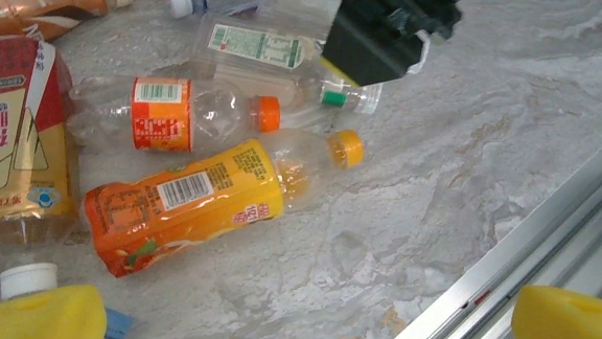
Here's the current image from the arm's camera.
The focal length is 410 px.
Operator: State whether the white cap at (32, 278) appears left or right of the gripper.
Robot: left
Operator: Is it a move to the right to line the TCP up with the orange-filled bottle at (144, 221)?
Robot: no
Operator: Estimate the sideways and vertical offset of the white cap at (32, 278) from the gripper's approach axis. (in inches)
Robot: 6.6 to the left, 4.1 down
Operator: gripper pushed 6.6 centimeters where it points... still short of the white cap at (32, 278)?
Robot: yes
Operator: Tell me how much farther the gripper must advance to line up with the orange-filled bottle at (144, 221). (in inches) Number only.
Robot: 5.7
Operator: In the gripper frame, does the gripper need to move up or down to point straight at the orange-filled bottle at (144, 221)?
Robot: down
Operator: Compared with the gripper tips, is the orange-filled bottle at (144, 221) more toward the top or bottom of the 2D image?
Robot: top
